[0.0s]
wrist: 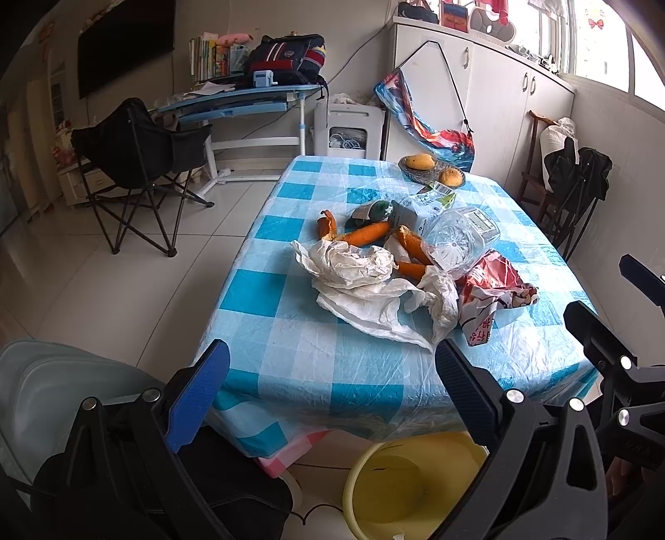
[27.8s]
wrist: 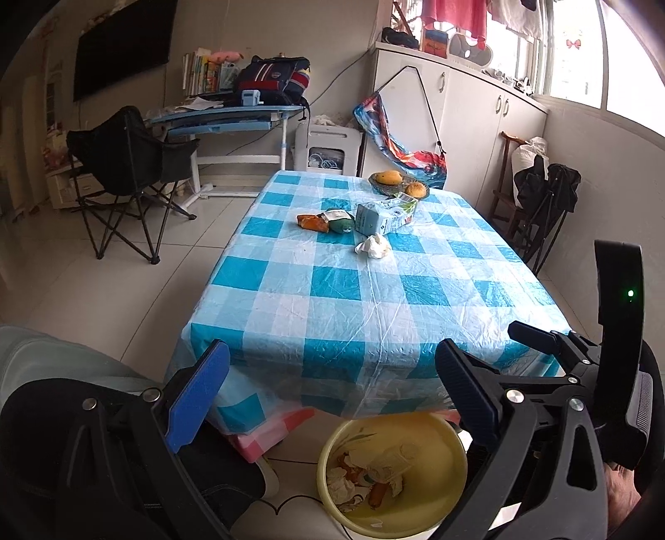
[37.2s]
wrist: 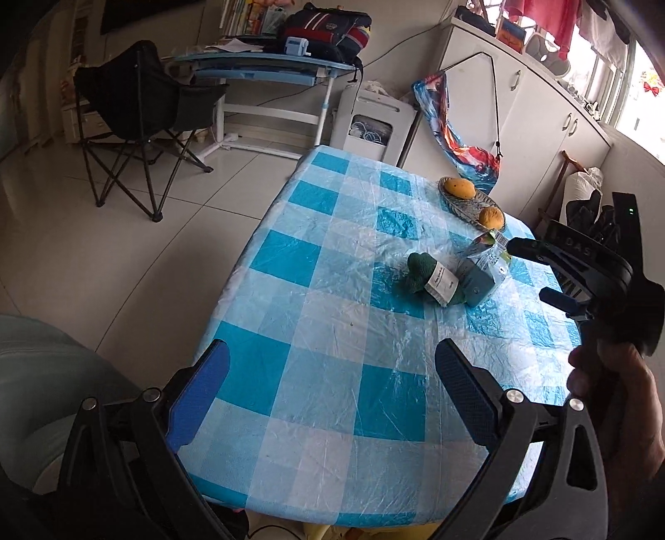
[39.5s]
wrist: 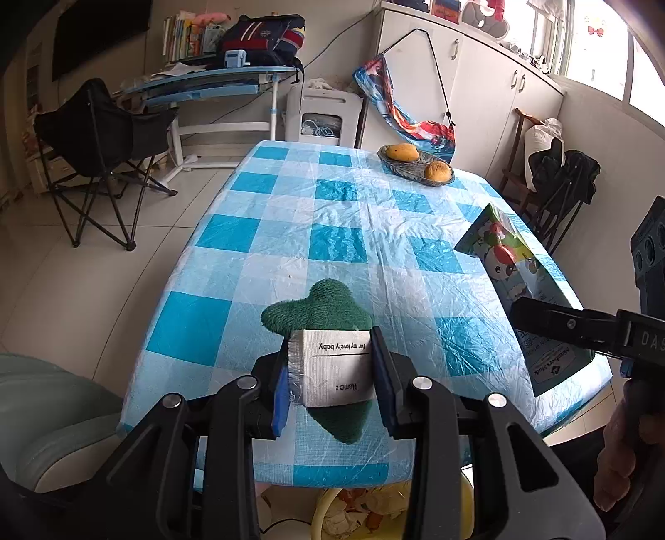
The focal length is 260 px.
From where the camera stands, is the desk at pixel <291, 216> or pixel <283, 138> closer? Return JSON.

{"estimate": "desk at pixel <291, 216>"}

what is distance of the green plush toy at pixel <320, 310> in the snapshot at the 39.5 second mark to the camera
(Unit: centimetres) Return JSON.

{"estimate_cm": 11.2}

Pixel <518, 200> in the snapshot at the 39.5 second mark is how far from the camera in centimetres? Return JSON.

{"estimate_cm": 118.4}

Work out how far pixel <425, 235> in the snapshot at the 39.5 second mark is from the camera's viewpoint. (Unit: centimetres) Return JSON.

{"estimate_cm": 28.5}

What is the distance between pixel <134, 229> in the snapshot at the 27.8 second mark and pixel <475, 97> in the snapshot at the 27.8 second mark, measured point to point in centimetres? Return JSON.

{"estimate_cm": 204.6}

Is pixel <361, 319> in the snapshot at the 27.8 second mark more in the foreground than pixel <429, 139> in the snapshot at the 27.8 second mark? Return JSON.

{"estimate": true}

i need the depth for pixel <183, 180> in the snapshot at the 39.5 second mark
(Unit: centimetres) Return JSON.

{"estimate_cm": 117.1}

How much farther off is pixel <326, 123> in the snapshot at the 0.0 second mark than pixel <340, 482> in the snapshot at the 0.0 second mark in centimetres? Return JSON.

{"estimate_cm": 73.9}

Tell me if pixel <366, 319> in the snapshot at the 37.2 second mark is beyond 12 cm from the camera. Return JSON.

{"estimate": true}

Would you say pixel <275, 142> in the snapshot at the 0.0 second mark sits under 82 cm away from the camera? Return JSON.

{"estimate": false}

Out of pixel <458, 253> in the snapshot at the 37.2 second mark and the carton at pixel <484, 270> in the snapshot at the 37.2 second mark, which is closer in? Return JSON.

{"estimate": "carton at pixel <484, 270> in the snapshot at the 37.2 second mark"}

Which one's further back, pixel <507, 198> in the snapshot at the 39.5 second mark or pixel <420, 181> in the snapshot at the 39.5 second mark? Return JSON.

{"estimate": "pixel <507, 198> in the snapshot at the 39.5 second mark"}

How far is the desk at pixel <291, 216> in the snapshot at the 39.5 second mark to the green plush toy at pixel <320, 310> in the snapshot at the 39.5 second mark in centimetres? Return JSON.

{"estimate_cm": 18.2}

